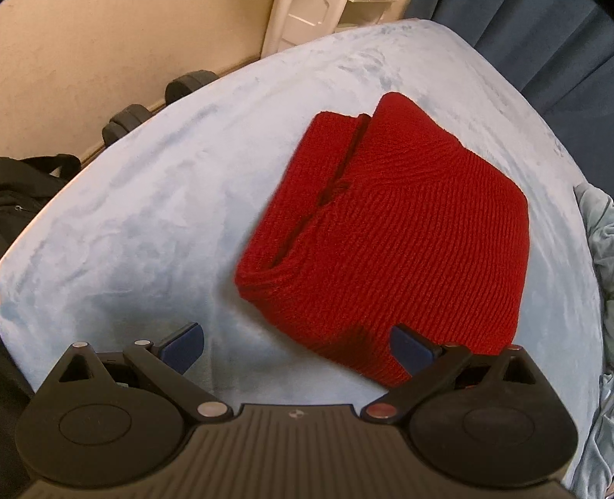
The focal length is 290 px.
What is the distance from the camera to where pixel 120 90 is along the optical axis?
0.569m

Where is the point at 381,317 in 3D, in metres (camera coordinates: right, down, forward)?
(0.049, 0.045, 0.182)

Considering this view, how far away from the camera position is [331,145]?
0.933 ft

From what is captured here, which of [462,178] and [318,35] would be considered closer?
[462,178]

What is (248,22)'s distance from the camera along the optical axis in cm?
75.0

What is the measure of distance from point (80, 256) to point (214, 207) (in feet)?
0.415

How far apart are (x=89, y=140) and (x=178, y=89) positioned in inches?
11.51

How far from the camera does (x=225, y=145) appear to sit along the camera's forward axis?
27.0cm

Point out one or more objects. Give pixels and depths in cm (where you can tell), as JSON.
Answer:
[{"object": "red knitted garment", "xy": [391, 229], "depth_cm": 20.5}, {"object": "black bag", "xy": [26, 190]}]

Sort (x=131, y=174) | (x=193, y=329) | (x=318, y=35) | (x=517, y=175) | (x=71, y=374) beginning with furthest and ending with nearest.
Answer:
(x=318, y=35), (x=517, y=175), (x=131, y=174), (x=193, y=329), (x=71, y=374)

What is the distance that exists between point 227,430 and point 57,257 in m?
0.231

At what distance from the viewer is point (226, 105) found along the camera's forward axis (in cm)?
29.4

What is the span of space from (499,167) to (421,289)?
0.434 meters

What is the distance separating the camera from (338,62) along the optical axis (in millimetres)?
397

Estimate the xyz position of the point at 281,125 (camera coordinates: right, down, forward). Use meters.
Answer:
(-0.027, -0.139, 0.301)

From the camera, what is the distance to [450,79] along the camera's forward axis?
55.5 cm

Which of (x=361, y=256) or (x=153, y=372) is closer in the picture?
(x=153, y=372)

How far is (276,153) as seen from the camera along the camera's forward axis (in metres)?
0.283
